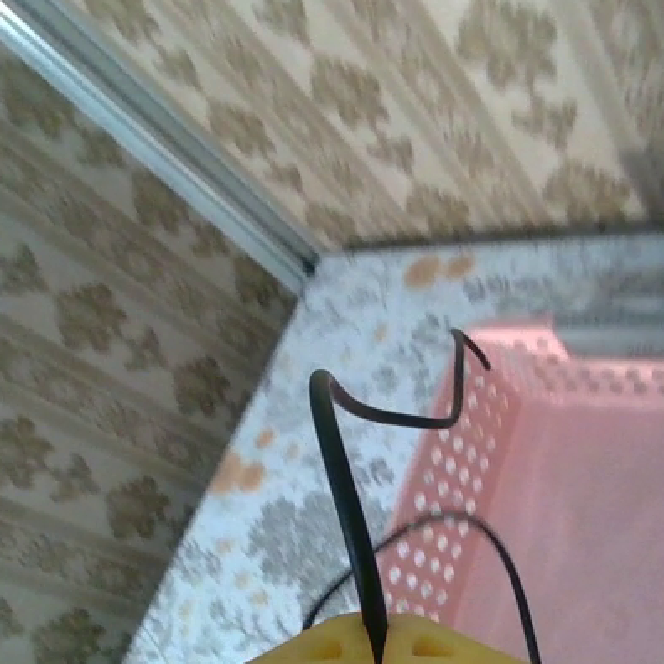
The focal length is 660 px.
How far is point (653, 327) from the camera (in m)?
0.333
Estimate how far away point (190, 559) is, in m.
0.602
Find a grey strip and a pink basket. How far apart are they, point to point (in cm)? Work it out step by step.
Grey strip: pixel (71, 54), depth ≈ 54.3 cm
Pink basket: pixel (663, 495), depth ≈ 36.8 cm
Difference across the image ≈ 53.9 cm
Depth difference = 54.3 - 36.8 = 17.5 cm
Distance = √(difference across the image² + depth difference²) = √(53.9² + 17.5²) = 56.7 cm
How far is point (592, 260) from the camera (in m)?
0.483
